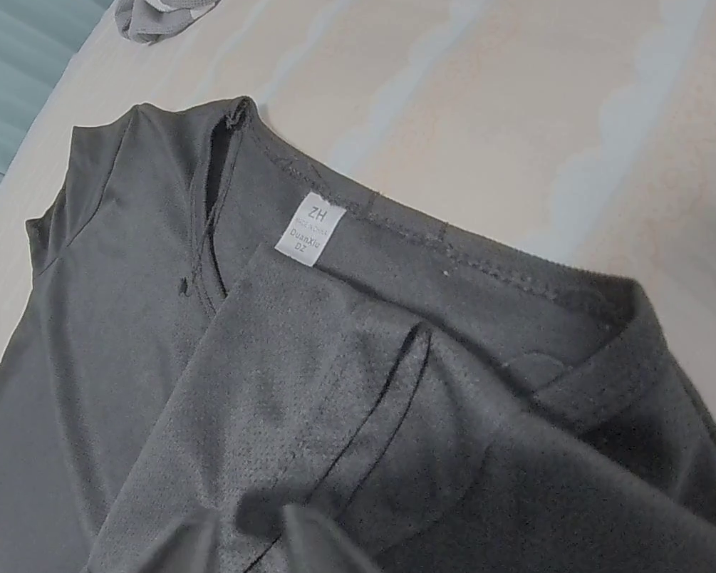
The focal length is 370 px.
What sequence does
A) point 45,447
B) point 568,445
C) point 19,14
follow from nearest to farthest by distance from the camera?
point 568,445, point 45,447, point 19,14

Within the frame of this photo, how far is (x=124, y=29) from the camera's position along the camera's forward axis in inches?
13.84

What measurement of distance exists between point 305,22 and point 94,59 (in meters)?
0.631

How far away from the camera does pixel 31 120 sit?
0.995m

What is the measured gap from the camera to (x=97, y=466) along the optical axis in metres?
0.140

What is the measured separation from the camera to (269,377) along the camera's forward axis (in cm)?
10.0

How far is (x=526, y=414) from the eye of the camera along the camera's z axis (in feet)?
0.273

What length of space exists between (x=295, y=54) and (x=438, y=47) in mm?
83

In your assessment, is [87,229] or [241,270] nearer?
[241,270]

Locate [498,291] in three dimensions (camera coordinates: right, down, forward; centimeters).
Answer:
(3.7, 0.1, 10.0)

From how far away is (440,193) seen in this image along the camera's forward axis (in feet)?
0.389

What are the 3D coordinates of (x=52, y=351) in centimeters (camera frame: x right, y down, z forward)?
(-20.3, 4.2, 18.8)

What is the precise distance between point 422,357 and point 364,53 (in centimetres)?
13.7

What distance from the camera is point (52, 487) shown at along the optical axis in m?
0.156

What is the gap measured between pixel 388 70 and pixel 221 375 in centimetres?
13.5

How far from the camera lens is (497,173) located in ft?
0.367

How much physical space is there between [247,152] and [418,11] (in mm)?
102

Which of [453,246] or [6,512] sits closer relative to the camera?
[453,246]

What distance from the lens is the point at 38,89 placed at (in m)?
0.951

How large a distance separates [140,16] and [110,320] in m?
0.325

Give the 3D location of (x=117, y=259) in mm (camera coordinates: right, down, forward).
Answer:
(-146, -20, 194)

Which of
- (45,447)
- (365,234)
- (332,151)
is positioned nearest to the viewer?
(365,234)
